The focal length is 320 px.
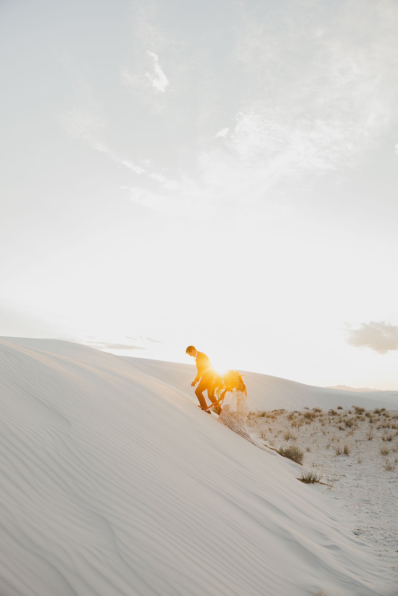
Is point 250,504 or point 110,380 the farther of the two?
point 110,380

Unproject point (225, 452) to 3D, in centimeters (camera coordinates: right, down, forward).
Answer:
(43, 250, 512)

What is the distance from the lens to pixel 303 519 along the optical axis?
3.74 meters

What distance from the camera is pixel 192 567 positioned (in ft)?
6.95

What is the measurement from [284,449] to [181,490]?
24.7ft

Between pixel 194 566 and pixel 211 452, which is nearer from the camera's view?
pixel 194 566

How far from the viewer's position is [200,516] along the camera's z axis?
274 cm

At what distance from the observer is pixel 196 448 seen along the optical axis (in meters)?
4.51

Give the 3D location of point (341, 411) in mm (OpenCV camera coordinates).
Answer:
(10037, 7953, 22281)

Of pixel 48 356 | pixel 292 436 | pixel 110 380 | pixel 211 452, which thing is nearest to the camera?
pixel 211 452

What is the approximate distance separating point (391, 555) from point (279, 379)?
97.2ft

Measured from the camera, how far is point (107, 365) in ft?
33.4

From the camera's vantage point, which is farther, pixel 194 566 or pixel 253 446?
pixel 253 446

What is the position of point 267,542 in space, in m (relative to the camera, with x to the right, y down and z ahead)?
(0.61, 2.18, 2.82)

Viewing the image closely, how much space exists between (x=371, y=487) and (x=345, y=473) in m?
1.08

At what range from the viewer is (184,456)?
4031 millimetres

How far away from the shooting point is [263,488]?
4.14m

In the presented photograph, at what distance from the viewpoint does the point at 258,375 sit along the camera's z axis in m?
32.2

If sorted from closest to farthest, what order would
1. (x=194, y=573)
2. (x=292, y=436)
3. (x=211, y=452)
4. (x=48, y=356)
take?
(x=194, y=573) → (x=211, y=452) → (x=48, y=356) → (x=292, y=436)

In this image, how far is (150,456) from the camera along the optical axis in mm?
3553

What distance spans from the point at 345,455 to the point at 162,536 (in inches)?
334

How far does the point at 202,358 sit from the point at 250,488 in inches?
167

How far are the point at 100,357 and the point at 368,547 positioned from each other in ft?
40.7
